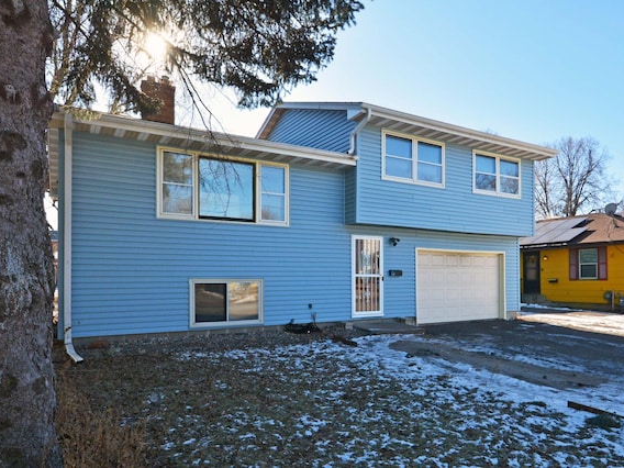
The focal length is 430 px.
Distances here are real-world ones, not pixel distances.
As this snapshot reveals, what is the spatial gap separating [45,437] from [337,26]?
5.67 m

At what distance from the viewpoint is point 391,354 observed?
292 inches

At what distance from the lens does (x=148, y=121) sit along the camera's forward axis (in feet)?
25.6

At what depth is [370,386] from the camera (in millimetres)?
5394

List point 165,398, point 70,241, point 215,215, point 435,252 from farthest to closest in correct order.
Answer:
point 435,252, point 215,215, point 70,241, point 165,398

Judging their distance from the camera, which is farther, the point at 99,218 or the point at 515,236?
the point at 515,236

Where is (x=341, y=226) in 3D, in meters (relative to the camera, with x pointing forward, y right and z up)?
(10.21, 0.69, 0.17)

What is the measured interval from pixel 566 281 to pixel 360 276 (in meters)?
11.9

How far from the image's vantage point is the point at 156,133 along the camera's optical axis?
7681 mm

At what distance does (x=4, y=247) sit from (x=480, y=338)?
30.0 ft

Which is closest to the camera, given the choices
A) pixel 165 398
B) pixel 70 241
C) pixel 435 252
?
pixel 165 398

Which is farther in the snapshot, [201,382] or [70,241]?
[70,241]

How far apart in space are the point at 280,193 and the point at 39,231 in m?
6.91

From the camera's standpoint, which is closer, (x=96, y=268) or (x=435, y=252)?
(x=96, y=268)

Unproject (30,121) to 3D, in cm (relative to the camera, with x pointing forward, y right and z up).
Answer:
(269, -177, 71)

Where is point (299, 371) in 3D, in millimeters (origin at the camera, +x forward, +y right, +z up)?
(6058, -179, -1942)

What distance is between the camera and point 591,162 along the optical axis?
3368 centimetres

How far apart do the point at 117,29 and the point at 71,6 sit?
5152 mm

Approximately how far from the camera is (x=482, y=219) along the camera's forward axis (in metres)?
11.8

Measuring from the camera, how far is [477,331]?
10.6 m

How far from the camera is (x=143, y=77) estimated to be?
7.19 m

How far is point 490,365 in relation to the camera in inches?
266

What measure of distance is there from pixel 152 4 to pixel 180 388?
460cm
